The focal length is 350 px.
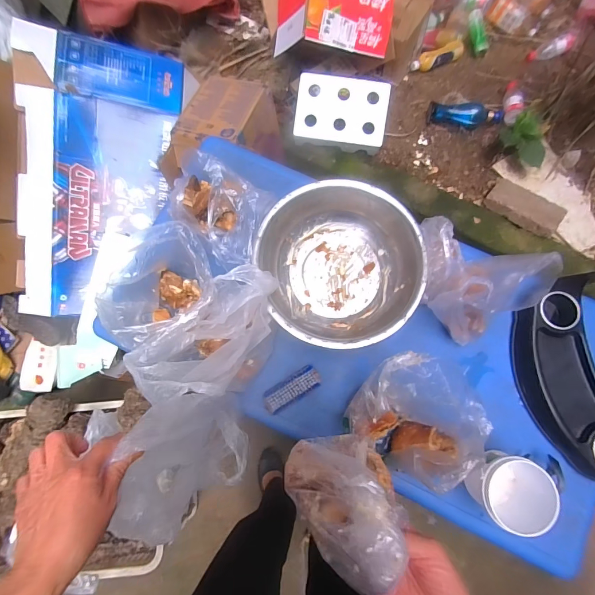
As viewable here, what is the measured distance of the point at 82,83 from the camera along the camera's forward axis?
96.7 cm

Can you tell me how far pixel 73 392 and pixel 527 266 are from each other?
1.340 metres

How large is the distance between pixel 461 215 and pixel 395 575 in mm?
1045

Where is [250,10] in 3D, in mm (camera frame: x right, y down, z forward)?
(-170, -1036, 1254)

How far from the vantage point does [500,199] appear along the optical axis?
1145mm

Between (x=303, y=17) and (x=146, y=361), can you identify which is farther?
(x=303, y=17)

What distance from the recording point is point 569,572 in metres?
0.678

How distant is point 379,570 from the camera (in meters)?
0.314

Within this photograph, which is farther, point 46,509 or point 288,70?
point 288,70

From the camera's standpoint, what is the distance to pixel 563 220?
1.104 m

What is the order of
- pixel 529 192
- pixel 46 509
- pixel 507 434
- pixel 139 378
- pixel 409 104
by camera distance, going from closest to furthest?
pixel 46 509 < pixel 139 378 < pixel 507 434 < pixel 529 192 < pixel 409 104

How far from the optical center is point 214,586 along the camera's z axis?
22.29 inches

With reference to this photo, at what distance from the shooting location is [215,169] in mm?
744

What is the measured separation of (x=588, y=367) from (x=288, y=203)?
2.365ft

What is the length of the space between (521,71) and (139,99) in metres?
1.366

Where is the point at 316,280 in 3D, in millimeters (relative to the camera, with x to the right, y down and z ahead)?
(44, -40, 830)

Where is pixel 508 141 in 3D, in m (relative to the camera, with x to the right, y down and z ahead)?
(0.697, -0.514, 1.150)

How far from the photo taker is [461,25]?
1325 mm

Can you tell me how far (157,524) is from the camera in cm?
42.9

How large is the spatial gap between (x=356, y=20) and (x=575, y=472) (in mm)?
1250

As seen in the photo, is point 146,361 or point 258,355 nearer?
point 146,361

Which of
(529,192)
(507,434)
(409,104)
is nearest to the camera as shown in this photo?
(507,434)

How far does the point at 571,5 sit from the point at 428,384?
178.0cm
